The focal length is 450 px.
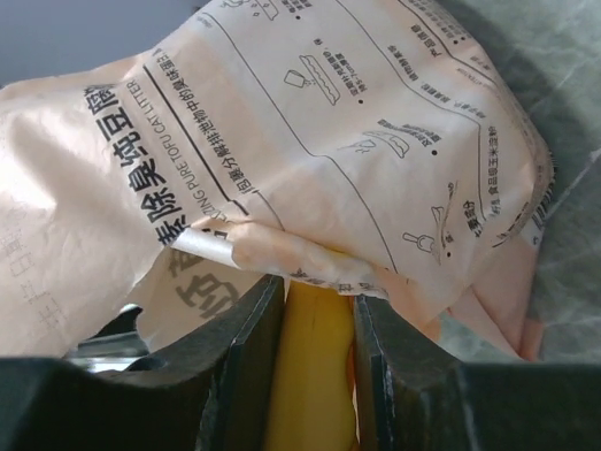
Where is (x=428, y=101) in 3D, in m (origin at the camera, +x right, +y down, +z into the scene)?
(0.049, -0.047, 0.169)

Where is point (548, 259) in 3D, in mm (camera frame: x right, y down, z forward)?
(123, 17, 214)

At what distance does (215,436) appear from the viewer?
0.212 feet

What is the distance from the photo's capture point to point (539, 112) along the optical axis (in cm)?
21.0

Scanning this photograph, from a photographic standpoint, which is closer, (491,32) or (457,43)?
(457,43)

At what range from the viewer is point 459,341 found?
27.5 centimetres

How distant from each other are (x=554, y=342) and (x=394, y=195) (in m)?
0.138

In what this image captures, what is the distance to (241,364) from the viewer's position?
0.080m

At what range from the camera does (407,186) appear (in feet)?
0.483

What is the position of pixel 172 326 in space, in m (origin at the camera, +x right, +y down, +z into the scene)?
(-0.050, 0.040, 0.182)

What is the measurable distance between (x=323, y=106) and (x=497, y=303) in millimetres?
131

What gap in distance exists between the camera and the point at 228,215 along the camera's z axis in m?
0.143

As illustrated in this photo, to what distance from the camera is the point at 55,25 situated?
0.560 meters

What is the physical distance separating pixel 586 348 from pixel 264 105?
0.183 m

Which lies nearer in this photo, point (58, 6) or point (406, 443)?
point (406, 443)

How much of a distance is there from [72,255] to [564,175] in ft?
0.681

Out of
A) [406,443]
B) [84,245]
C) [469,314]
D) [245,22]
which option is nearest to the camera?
[406,443]

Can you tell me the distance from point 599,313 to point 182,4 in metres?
0.600

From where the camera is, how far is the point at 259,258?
0.132 metres

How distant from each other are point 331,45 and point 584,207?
134 millimetres

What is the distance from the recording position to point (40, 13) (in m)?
0.545

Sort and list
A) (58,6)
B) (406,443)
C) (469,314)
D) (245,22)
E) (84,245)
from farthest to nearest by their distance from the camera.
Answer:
(58,6) > (469,314) > (245,22) > (84,245) > (406,443)
